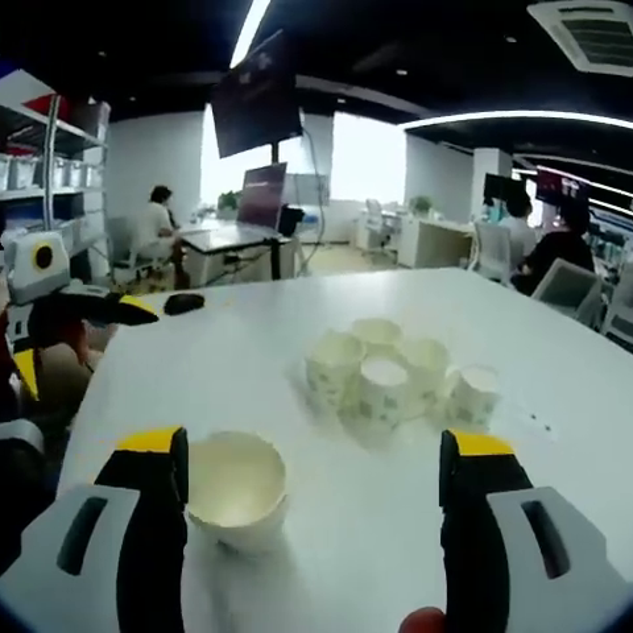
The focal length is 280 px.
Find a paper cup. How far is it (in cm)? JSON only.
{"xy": [334, 361], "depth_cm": 32.3}
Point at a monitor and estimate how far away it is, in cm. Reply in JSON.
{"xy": [260, 203], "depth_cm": 93.4}
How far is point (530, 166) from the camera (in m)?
4.424
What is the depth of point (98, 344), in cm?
79.9
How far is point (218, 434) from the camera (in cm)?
17.2
